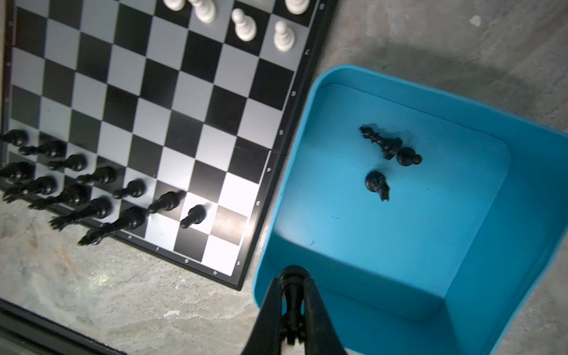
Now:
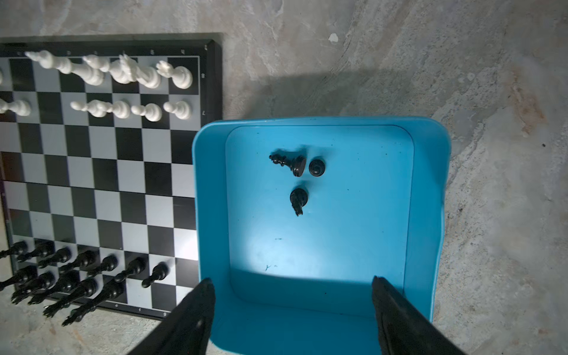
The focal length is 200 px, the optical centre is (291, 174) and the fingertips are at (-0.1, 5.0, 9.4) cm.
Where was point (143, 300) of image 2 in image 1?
[165, 240]
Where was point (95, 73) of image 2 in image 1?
out of view
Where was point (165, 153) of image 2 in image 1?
[243, 83]
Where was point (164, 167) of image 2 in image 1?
[237, 99]
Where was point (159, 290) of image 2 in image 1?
[188, 234]
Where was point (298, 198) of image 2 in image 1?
[376, 183]
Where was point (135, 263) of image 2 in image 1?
[169, 198]
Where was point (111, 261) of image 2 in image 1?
[140, 188]
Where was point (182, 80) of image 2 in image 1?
[299, 1]
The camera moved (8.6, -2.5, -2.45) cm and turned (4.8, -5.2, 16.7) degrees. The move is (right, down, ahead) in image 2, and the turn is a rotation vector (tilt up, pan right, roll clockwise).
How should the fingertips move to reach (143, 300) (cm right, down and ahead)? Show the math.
Same point in image 1: (165, 240)
Lens distortion: small
With the camera's turn undone = (165, 240) rotated by (-4.8, 5.2, -16.7) degrees = (211, 286)
Shift in x = 211 - 143 = 68 px
Pixels from centre = 211 - 291 = -80 px
Depth = (focal length · move right - pixels from centre · move ahead) / shift = (200 · 8.6 - (-80) · (-2.45)) / 68 = (1720 - 196) / 68 = 1524 / 68 = 22.4 cm
Right of the camera ≈ -16.7 cm
Down from the camera ≈ 13.3 cm
Offset = (right, down, depth) - fingertips = (-16.7, 13.3, 22.4) - (-0.1, 5.0, 9.4) = (-16.6, 8.3, 13.0) cm
Between the fingers? no
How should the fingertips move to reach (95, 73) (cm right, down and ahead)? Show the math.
Same point in image 1: out of view, so can't triangulate
Depth ≈ 19.3 cm
Right of the camera ≈ -19.1 cm
Down from the camera ≈ -9.1 cm
Offset = (right, down, depth) - fingertips = (-19.1, -9.1, 19.3) - (-0.1, 5.0, 9.4) = (-19.0, -14.1, 9.9) cm
Between the fingers? no
